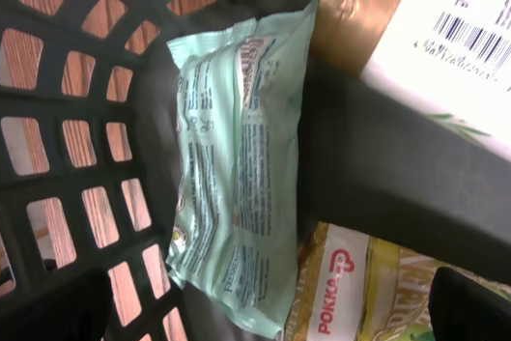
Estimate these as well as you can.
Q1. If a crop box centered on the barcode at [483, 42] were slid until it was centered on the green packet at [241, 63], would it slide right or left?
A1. left

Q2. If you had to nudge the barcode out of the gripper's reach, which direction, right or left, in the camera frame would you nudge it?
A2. right

